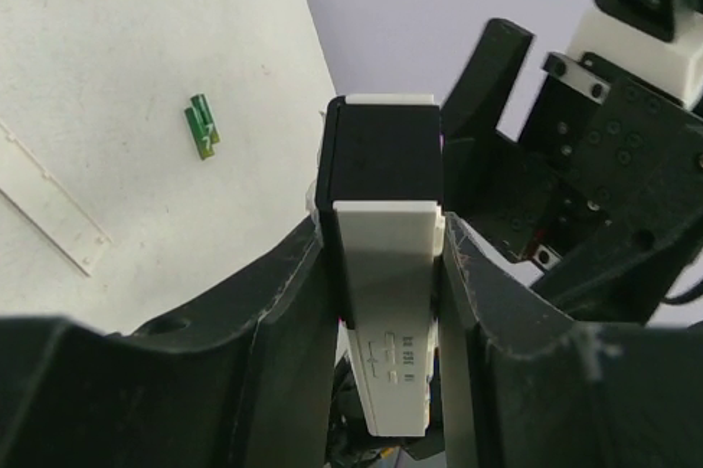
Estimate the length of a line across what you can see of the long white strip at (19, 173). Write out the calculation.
Real span ≈ 2.6 cm
Endpoints: (1, 192), (35, 158)
Span in pixels = √((35 - 1)² + (192 - 158)²) = 48 px
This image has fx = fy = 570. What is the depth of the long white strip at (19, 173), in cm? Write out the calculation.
Depth = focal length × real span / span in pixels = 570 × 2.6 / 48 = 30.9 cm
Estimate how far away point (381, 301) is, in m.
0.126
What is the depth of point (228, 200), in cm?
48.5
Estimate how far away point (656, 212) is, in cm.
19.4
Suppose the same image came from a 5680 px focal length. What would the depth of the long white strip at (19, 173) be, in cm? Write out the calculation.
Depth = focal length × real span / span in pixels = 5680 × 2.6 / 48 = 307.7 cm
